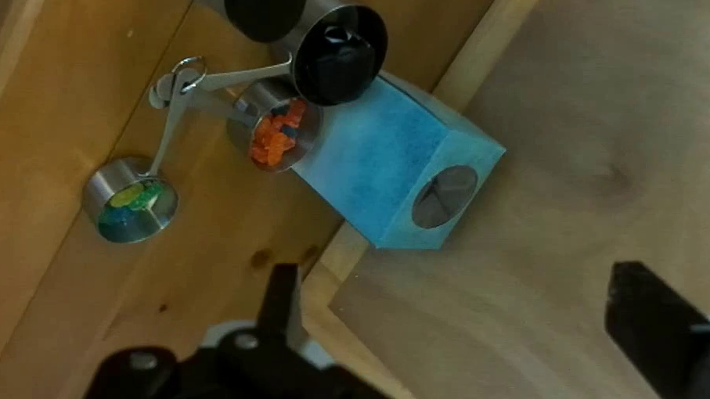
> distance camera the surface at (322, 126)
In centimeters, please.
49.1
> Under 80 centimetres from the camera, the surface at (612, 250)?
yes
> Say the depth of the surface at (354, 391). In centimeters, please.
9.1
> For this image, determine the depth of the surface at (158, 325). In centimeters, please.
54.1
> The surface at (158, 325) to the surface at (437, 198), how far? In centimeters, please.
28.9
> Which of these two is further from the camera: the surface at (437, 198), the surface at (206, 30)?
surface at (437, 198)
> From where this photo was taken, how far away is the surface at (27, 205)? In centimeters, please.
37.8
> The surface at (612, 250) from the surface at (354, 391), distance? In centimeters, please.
48.4
